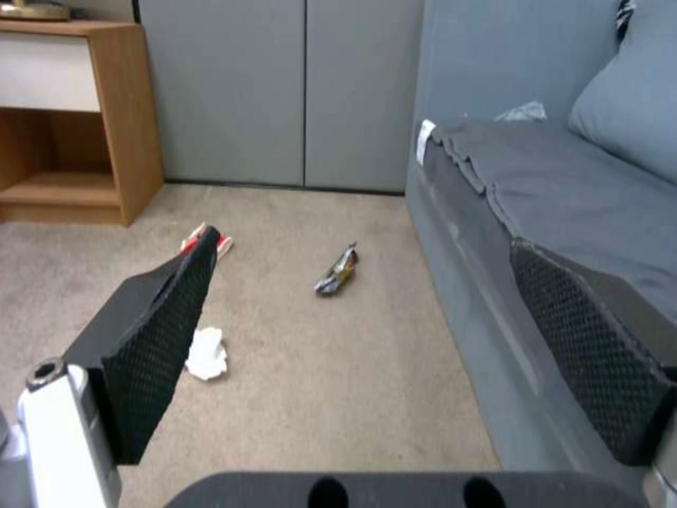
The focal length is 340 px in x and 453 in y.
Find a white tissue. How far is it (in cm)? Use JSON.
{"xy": [205, 362], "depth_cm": 67.1}
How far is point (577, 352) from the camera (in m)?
0.090
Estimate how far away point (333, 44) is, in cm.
118.0
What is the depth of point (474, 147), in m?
0.733
